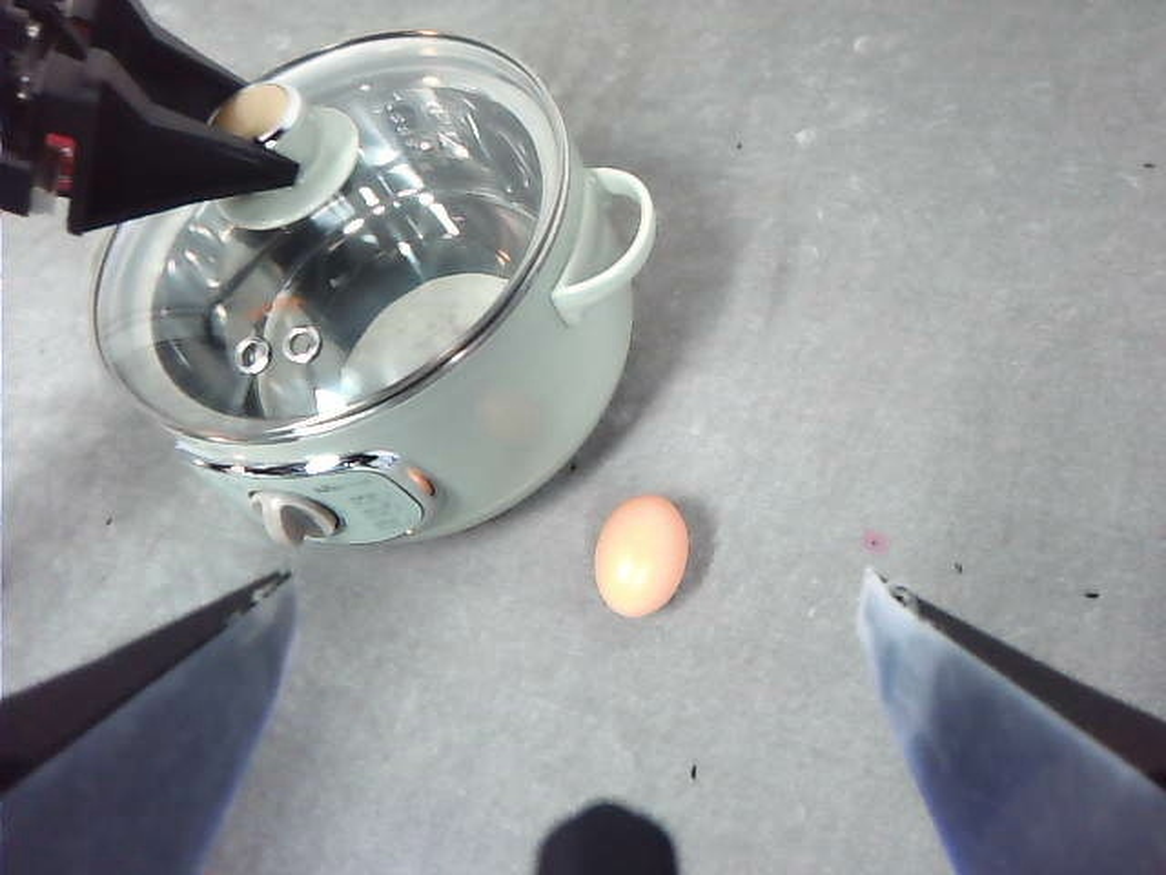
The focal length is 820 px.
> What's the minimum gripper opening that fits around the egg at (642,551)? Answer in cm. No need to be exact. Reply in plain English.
Something like 4 cm.
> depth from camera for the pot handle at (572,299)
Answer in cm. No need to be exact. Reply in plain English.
The camera is 35 cm from the pot handle at (572,299).
